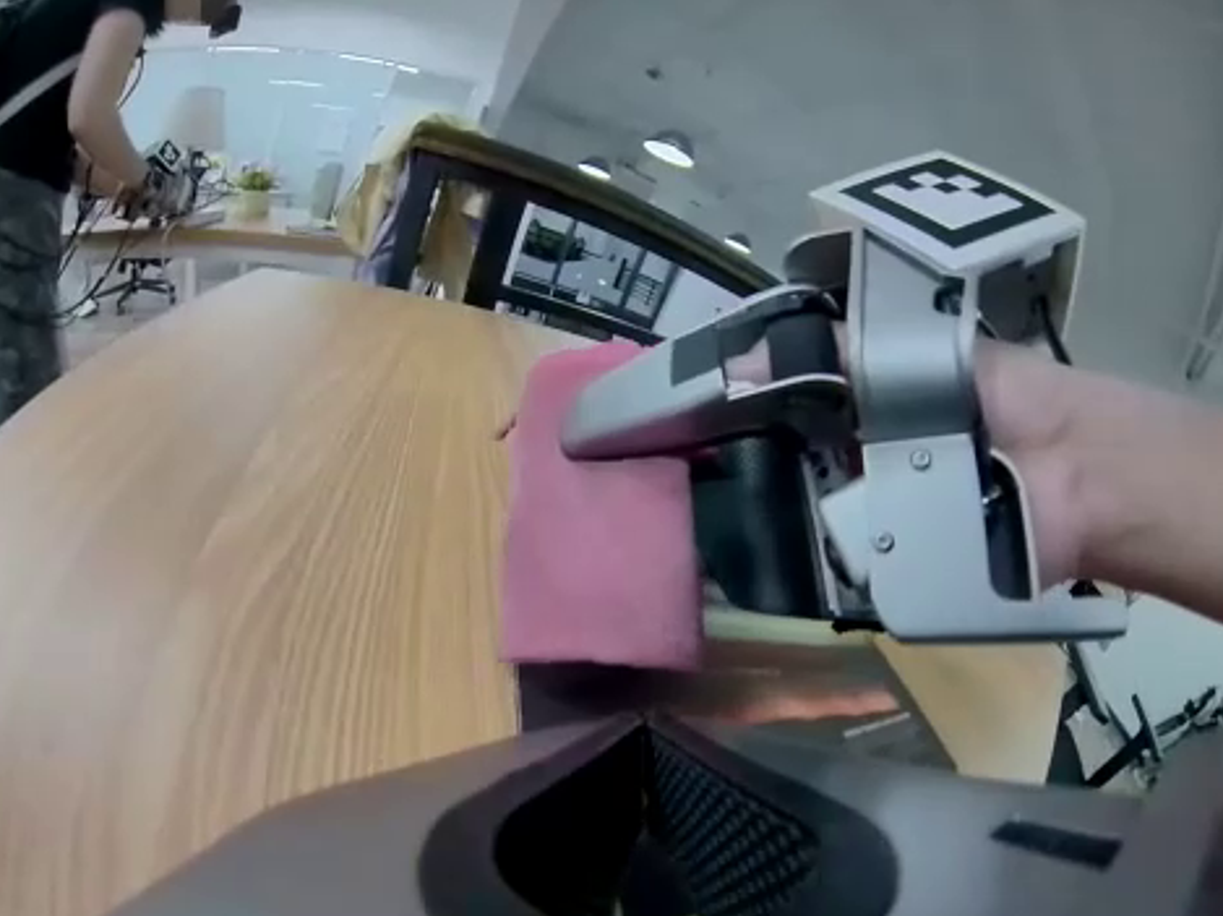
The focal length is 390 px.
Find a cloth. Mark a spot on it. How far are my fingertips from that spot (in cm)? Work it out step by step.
Where the fingertips would meet: pixel (661, 695), depth ≈ 11.0 cm
Cloth: pixel (595, 541), depth ≈ 14.1 cm
Forward = object depth - fingertip depth = 14.1 - 11.0 = 3.1 cm
Right of the fingertips ≈ -2.2 cm
Down from the fingertips ≈ -4.4 cm
Distance = sqrt(forward^2 + right^2 + down^2) = sqrt(3.1^2 + (-2.2)^2 + (-4.4)^2) = 5.8 cm
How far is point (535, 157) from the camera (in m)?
0.514
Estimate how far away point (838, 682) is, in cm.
19.3
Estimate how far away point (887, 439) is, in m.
0.101
